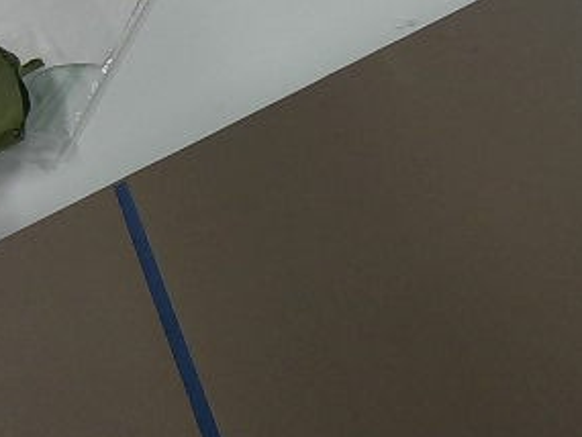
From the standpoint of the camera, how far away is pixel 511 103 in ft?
2.074

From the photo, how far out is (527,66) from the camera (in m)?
0.642

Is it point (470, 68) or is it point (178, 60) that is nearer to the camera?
point (470, 68)

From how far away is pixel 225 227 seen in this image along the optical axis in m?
0.648

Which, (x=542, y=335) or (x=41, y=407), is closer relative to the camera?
(x=542, y=335)

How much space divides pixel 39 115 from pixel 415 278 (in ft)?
1.423

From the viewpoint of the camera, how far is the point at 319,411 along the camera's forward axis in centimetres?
57.2

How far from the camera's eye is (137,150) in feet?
2.725

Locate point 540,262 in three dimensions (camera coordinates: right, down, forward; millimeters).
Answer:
(153, 27, 576)

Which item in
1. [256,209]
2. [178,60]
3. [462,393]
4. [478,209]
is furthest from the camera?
[178,60]

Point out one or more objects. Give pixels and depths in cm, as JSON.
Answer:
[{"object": "plastic bag", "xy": [13, 1], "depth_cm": 95.2}]

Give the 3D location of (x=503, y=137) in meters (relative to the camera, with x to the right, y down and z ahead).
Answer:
(0.141, -0.054, 0.622)

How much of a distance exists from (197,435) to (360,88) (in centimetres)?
26.0

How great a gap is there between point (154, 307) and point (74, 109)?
0.299 m

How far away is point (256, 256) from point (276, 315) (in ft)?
0.149

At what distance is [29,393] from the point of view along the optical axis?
24.82 inches

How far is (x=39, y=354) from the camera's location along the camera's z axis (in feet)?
2.106

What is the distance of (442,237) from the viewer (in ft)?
1.971
